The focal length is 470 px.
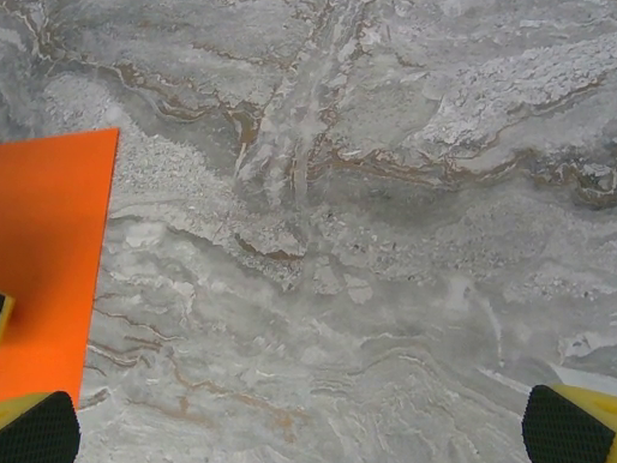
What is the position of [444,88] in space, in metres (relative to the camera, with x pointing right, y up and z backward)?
(0.076, 0.080, -0.262)

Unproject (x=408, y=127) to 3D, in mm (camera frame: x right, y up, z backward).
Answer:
(54, 57, -257)

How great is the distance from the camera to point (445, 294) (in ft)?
0.728

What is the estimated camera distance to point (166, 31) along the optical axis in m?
0.319

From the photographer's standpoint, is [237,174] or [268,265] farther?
[237,174]

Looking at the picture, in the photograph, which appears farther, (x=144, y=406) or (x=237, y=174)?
(x=237, y=174)

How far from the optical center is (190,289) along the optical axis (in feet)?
0.810

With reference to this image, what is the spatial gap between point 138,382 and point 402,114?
0.199 meters

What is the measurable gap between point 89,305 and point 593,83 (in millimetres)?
294

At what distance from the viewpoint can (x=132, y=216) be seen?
270 mm

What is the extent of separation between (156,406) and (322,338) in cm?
8.9

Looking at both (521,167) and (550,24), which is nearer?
(521,167)

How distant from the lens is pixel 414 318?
221 mm

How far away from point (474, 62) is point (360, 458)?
0.705 ft

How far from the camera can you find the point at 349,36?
287 millimetres

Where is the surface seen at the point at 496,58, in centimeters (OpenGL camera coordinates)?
(10.4, 9.7, -26.3)

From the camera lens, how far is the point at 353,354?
22.0cm

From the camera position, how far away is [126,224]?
0.268m

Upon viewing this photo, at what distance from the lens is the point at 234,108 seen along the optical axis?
11.18 inches

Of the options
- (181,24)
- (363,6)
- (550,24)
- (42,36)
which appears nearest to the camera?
(550,24)

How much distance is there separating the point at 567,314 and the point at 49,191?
29.4 cm

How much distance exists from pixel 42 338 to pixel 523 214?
26.1 centimetres

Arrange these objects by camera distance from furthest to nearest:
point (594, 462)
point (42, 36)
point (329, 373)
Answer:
point (42, 36)
point (329, 373)
point (594, 462)
